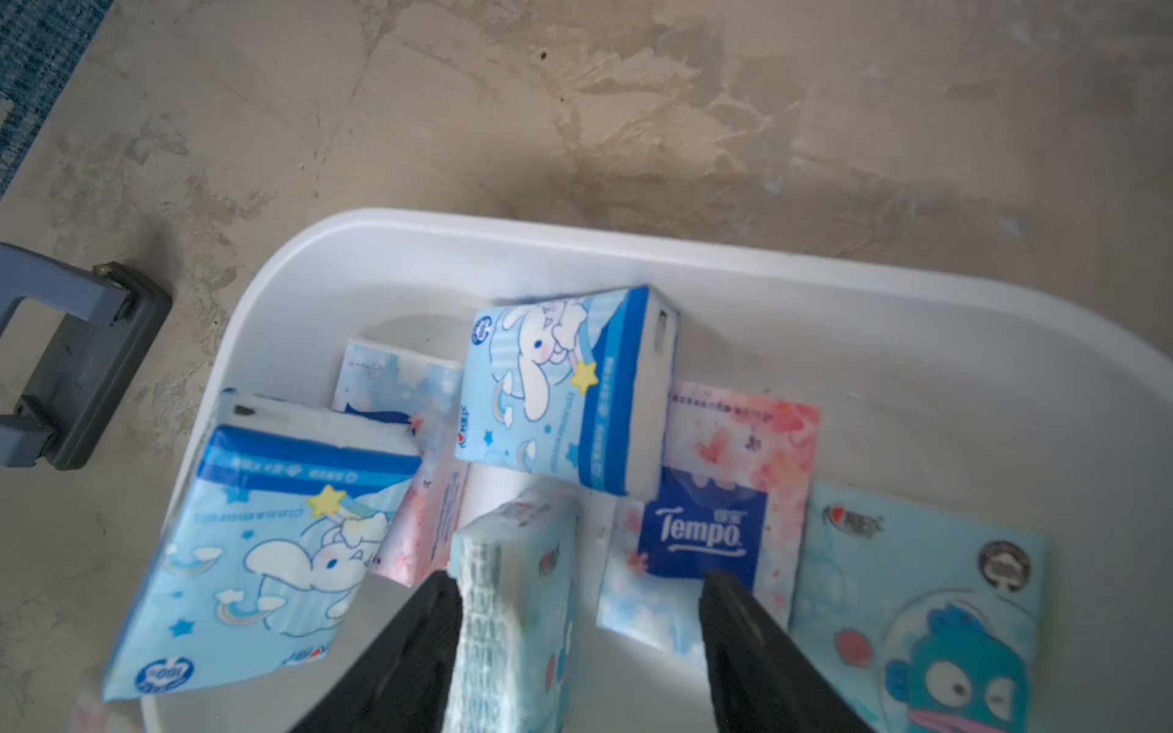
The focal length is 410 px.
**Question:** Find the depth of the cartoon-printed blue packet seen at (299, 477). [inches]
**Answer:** The depth is 4.4 in.

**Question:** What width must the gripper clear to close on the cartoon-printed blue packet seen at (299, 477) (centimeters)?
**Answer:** That'd be about 5.4 cm.

